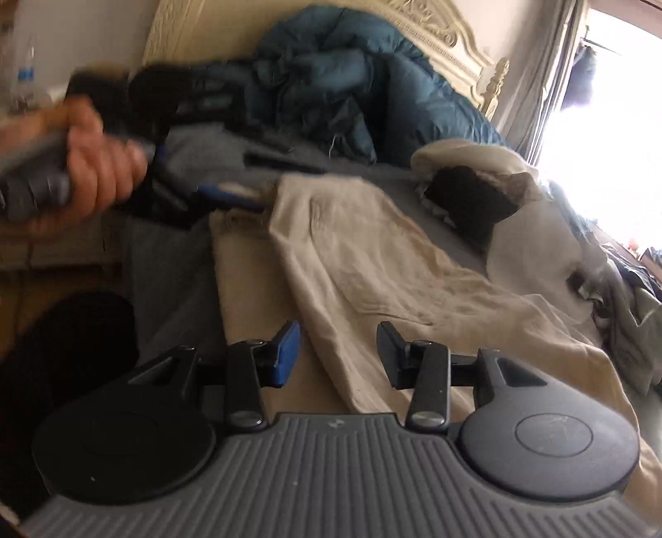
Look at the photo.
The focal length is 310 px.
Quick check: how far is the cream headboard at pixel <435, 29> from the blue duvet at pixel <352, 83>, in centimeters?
A straight line from the cream headboard at pixel <435, 29> to the blue duvet at pixel <352, 83> would be 86.4 centimeters long.
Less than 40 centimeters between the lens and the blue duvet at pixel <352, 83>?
no
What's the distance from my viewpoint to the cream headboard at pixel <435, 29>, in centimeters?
The camera is separated from the cream headboard at pixel <435, 29> by 105.8 centimeters.
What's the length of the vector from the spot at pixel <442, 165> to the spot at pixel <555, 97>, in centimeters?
distance from the spot at pixel <442, 165> to the spot at pixel <555, 97> is roughly 199.8 centimeters
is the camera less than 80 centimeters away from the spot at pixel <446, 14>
no
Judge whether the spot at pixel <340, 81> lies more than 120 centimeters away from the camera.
no
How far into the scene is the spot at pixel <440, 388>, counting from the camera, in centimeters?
The spot at pixel <440, 388> sits 6.9 centimeters from the camera.
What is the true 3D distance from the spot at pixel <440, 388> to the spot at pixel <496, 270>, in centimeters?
Between the spot at pixel <440, 388> and the spot at pixel <496, 270>, the distance is 37.1 centimeters.
